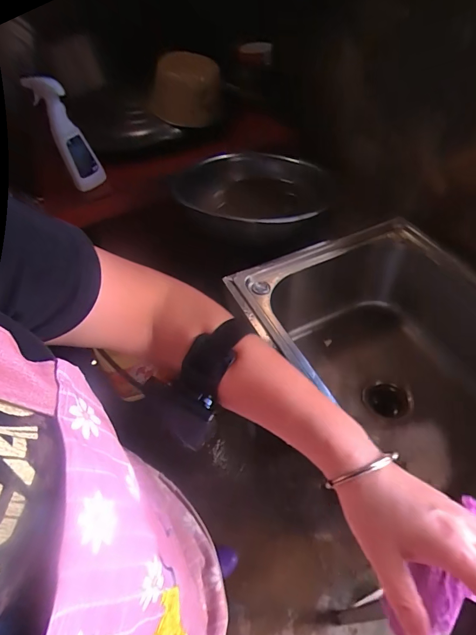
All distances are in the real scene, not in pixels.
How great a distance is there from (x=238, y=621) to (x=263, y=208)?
1.153 meters

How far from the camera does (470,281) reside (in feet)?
2.499

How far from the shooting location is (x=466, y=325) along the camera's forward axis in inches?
31.81

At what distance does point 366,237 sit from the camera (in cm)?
85.2

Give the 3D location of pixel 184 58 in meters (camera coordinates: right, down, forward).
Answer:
(-0.139, -0.677, 0.978)

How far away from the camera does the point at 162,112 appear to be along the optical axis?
1157 mm

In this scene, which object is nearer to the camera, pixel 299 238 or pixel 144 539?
pixel 144 539

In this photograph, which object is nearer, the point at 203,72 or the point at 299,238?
the point at 299,238

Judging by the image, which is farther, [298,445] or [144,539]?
[298,445]

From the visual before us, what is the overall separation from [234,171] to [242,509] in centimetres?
106.3

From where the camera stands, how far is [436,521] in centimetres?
23.4

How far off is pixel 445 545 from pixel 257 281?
599 mm

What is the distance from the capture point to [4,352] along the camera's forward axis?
0.180 m

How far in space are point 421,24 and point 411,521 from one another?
88.4 centimetres

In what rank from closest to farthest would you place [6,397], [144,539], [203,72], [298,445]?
[6,397] → [144,539] → [298,445] → [203,72]

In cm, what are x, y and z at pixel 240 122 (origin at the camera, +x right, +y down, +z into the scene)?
(0.8, -66.6, 128.3)

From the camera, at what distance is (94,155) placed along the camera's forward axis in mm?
1032

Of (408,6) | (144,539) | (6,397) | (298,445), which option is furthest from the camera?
(408,6)

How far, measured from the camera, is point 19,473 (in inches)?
6.58

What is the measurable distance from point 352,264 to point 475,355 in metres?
0.325

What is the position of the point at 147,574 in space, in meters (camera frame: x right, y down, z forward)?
(-0.050, 0.141, 0.206)

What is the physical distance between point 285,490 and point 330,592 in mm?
287

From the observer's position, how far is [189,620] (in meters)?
0.247
